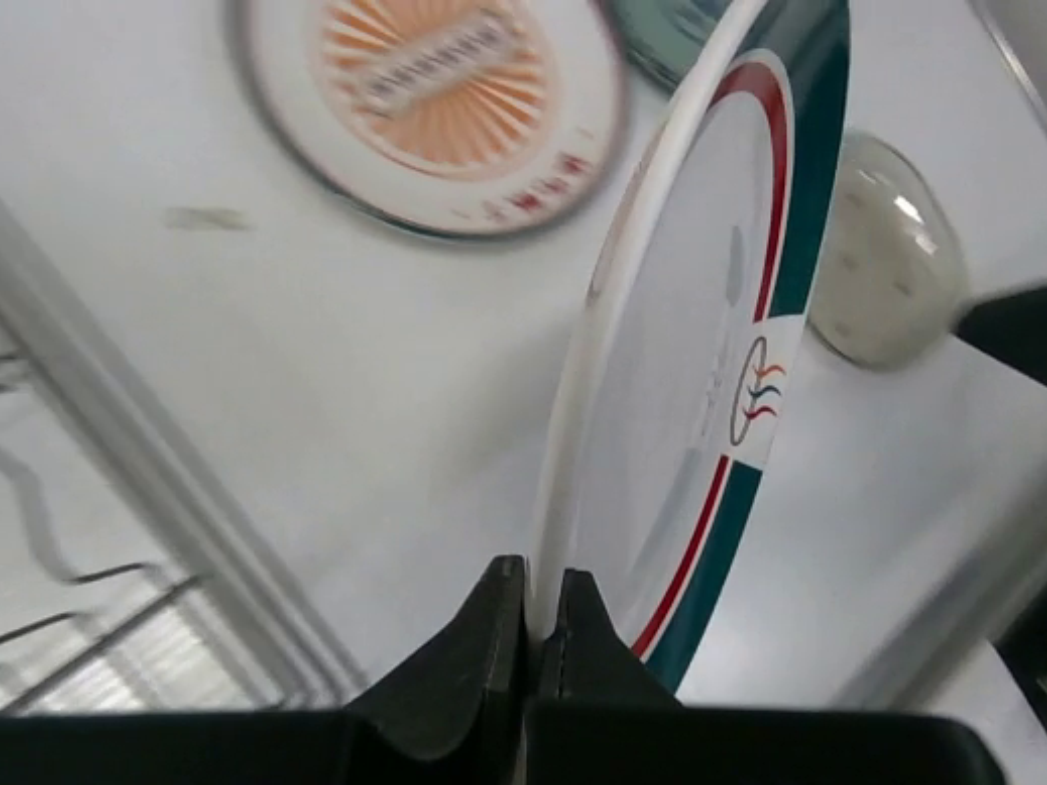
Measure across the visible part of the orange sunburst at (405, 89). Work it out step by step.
Actual size ≈ 12.3 cm
Edge pixels: (323, 89), (555, 89)
Size in the image = 555 − 323 = 232 px
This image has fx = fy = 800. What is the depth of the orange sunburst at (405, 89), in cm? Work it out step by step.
Depth = focal length × actual size / size in the image = 800 × 12.3 / 232 = 42.4 cm
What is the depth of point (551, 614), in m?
0.12
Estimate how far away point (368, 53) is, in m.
0.39
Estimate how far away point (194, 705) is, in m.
0.33
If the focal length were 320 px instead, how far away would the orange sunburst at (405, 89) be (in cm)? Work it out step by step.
Depth = focal length × actual size / size in the image = 320 × 12.3 / 232 = 17.0 cm
